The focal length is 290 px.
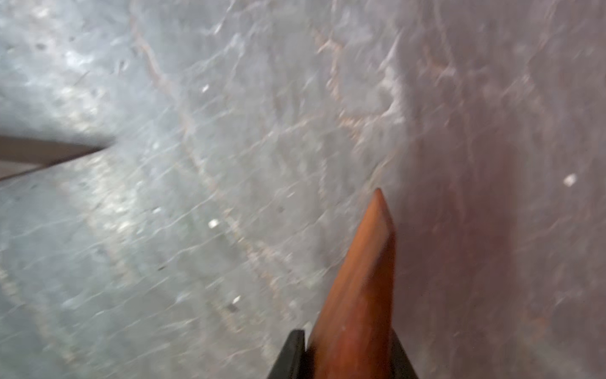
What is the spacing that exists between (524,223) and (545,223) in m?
0.016

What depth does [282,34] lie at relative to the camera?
0.117 meters

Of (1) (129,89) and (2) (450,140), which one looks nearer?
(1) (129,89)

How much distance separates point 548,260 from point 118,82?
0.247 m

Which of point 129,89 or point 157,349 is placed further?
point 157,349

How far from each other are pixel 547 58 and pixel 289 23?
13.3 cm

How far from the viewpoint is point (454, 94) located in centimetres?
13.2

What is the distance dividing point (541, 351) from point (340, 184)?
0.197 m

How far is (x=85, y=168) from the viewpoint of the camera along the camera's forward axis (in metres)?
0.121

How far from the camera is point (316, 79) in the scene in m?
0.123

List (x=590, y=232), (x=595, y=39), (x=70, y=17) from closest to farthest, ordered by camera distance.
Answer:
1. (x=70, y=17)
2. (x=595, y=39)
3. (x=590, y=232)

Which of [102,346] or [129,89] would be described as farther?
[102,346]

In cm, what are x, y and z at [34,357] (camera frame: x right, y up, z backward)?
(-11.5, -6.8, -13.9)

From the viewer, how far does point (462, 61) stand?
5.03 inches

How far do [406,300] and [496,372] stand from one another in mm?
100

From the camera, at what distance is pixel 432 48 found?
0.409 feet

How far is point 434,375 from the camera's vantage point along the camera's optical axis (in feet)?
0.583

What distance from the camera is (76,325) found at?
13.7 cm

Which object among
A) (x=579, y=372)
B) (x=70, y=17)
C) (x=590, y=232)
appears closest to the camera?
(x=70, y=17)

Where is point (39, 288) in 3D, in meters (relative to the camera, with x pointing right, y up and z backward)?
(-0.107, -0.038, -0.131)

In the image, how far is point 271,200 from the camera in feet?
0.439

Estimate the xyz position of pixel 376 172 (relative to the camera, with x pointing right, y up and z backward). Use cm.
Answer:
(3.6, 0.8, -13.7)

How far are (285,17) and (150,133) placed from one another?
6.9cm
